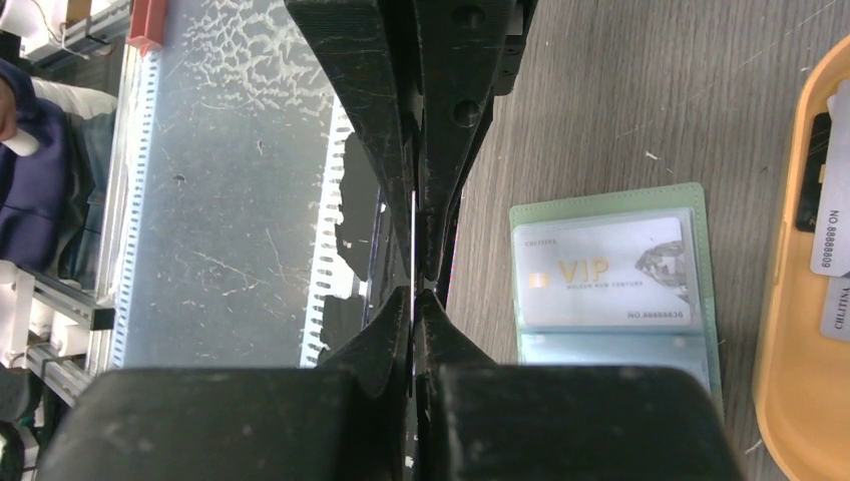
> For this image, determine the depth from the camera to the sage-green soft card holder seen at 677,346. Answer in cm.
21 cm
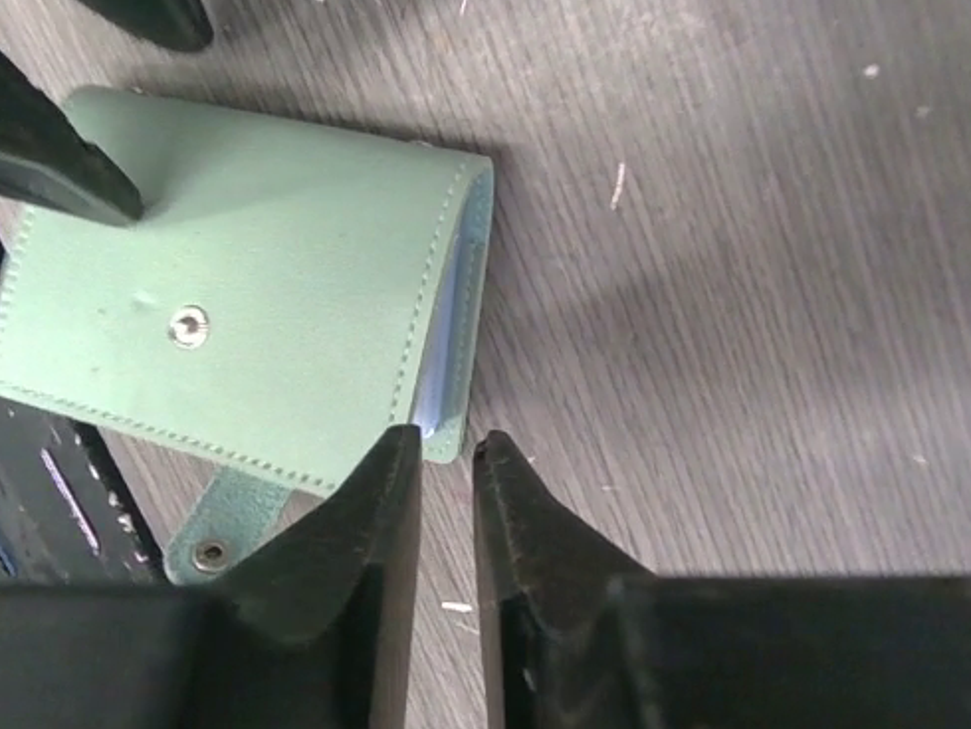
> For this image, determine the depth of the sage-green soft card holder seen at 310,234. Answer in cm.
18 cm
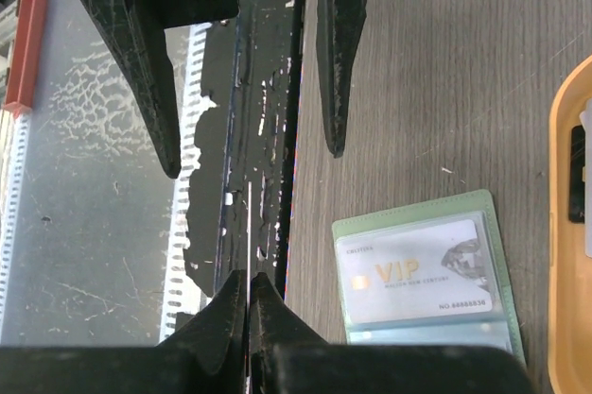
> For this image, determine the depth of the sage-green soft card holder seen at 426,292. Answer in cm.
25 cm
